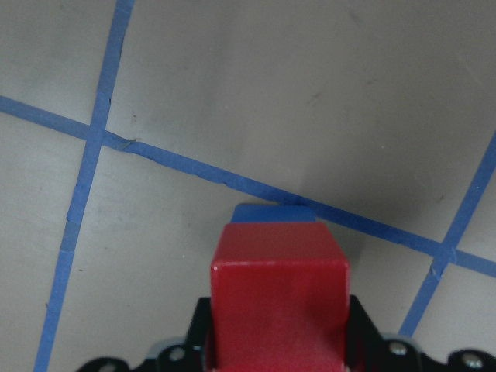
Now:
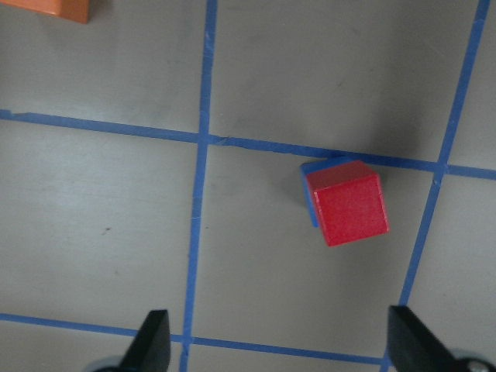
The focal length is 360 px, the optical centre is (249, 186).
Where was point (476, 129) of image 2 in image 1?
out of view
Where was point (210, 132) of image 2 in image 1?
[108, 128]
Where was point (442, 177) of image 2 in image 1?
[446, 266]
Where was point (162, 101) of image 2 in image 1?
[42, 65]
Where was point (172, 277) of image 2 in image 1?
[20, 331]
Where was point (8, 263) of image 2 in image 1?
out of view
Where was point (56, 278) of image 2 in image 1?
out of view
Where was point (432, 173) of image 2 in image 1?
[430, 258]
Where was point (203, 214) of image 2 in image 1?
[78, 249]
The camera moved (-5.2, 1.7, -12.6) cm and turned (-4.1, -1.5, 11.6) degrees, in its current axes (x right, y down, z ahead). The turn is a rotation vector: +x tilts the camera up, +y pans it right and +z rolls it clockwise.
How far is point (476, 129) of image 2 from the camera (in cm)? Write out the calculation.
Same point in image 1: out of view, so can't triangulate
Depth by eye ≈ 34.4 cm
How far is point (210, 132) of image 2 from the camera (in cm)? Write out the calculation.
Same point in image 1: (108, 128)
Lens distortion: small
With the camera's turn undone = (108, 128) rotated by (4.1, 1.5, -11.6) degrees = (106, 131)
Parallax in x = 106 − 210 = -104 px
Pixels from centre = 106 − 249 = -143 px
Depth = (focal length × move right − pixels from centre × move ahead) / parallax = (360 × (-5.2) − (-143) × (-12.6)) / (-104) = (-1872 − 1801.8) / (-104) = -3673.8 / (-104) = 35.3 cm
